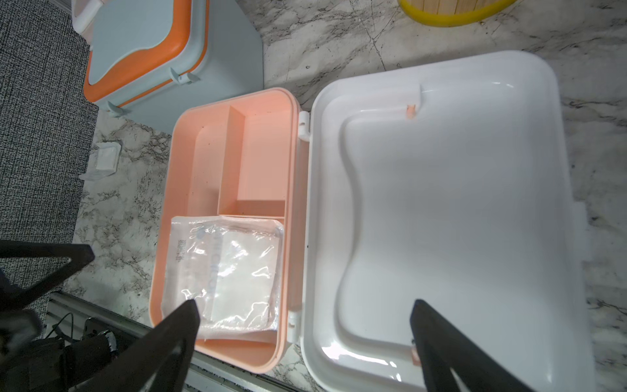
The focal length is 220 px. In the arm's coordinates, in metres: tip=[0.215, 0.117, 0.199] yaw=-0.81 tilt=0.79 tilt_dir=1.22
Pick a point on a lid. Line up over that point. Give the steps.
Lid: pixel (441, 219)
Where the gripper would land: (352, 283)
Error right in the image ≈ 0.067 m
Error up in the image ≈ 0.046 m
Image right, in the arm's axes = (cos(yaw), sin(yaw)) = (cos(-0.81), sin(-0.81)) = (0.689, -0.724)
Image up, in the arm's axes = (-sin(yaw), cos(yaw)) = (0.724, 0.689)
Move = error right · image right + error up · image up = 0.067 · (0.689, -0.724) + 0.046 · (0.724, 0.689) = (0.079, -0.017) m
New position = tip + move = (0.215, 0.117) + (0.079, -0.017) = (0.294, 0.100) m
Distance to move = √(0.079² + (-0.017)²) = 0.081 m
Already lined up (within 0.02 m)? 0.081 ≥ 0.02, so no
